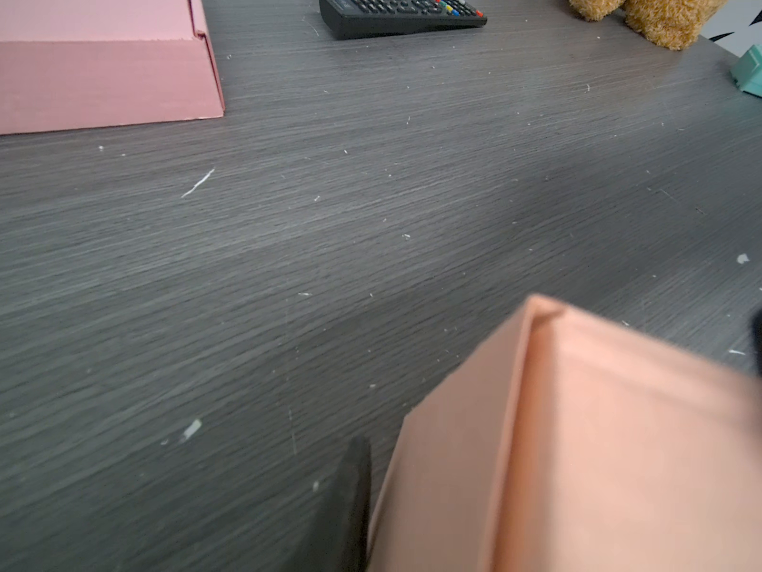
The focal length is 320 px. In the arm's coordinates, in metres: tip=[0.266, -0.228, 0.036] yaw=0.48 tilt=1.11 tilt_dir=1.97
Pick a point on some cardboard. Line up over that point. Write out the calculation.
Cardboard: pixel (31, 64)
Spot straight below the gripper: (383, 469)
Gap right in the picture: about -0.174 m
Gap up in the picture: about 0.149 m
Picture right, in the arm's axes = (cos(yaw), sin(yaw)) = (cos(0.48), sin(0.48)) = (0.887, 0.462)
Picture up, in the arm's axes = (-sin(yaw), cos(yaw)) = (-0.462, 0.887)
Move = gap right * picture right + gap up * picture up = -0.174 * (0.887, 0.462) + 0.149 * (-0.462, 0.887) = (-0.223, 0.052) m
New position = tip + move = (0.266, -0.228) + (-0.223, 0.052) = (0.043, -0.176) m
Distance to move = sqrt((-0.223)^2 + 0.052^2) = 0.229 m
Already lined up (within 0.02 m)? 0.229 >= 0.02, so no
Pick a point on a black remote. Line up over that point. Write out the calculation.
Black remote: pixel (355, 18)
Spot straight below the gripper: (383, 469)
Gap right in the picture: about -0.031 m
Gap up in the picture: about 0.293 m
Picture right, in the arm's axes = (cos(yaw), sin(yaw)) = (cos(0.48), sin(0.48)) = (0.887, 0.462)
Picture up, in the arm's axes = (-sin(yaw), cos(yaw)) = (-0.462, 0.887)
Move = gap right * picture right + gap up * picture up = -0.031 * (0.887, 0.462) + 0.293 * (-0.462, 0.887) = (-0.163, 0.246) m
New position = tip + move = (0.266, -0.228) + (-0.163, 0.246) = (0.103, 0.018) m
Distance to move = sqrt((-0.163)^2 + 0.246^2) = 0.295 m
Already lined up (within 0.02 m)? 0.295 >= 0.02, so no
